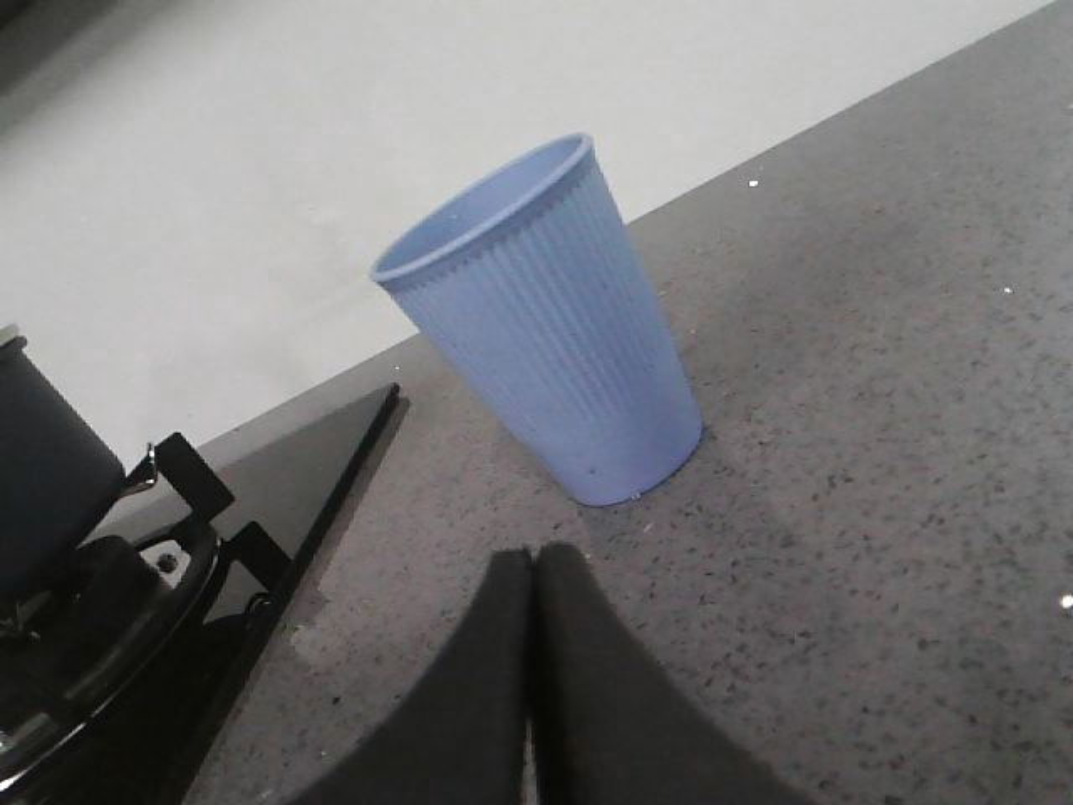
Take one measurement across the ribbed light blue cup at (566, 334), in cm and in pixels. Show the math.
Real span: about 12.4 cm
Endpoints: (469, 189), (662, 478)
Span in the image = sqrt((662 - 469)^2 + (478 - 189)^2) = 348 px
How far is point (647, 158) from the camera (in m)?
0.537
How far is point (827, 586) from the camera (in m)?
0.200
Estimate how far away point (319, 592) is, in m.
0.347
